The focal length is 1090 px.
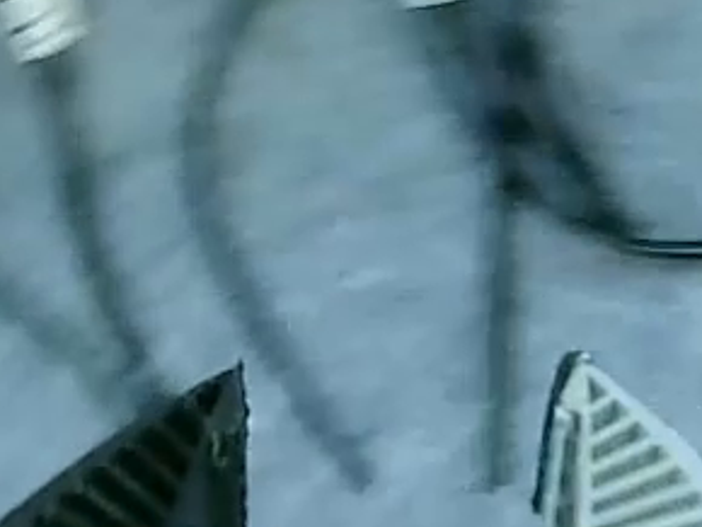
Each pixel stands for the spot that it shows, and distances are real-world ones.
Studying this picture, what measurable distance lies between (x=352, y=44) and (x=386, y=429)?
0.286ft

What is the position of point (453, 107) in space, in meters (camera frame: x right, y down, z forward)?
(0.022, -0.034, 0.237)

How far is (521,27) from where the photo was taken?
23.3cm

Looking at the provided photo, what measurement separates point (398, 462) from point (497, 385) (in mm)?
29

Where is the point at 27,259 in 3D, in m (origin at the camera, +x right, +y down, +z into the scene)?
(-0.075, -0.001, 0.250)

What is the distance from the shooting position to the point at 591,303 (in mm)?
243

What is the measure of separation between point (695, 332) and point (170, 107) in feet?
0.413

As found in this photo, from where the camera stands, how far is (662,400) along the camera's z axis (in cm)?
24.6

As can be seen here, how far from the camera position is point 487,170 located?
0.784 feet

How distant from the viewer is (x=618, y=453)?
111 mm

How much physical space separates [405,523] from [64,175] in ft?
0.369

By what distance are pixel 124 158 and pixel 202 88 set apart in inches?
0.94

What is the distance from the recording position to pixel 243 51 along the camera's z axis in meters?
0.238

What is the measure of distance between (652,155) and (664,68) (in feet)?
0.060

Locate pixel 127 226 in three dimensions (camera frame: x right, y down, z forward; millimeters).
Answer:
(-51, -9, 247)

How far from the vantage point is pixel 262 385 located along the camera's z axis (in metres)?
0.252

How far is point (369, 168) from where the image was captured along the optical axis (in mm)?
241

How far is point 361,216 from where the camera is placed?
243mm
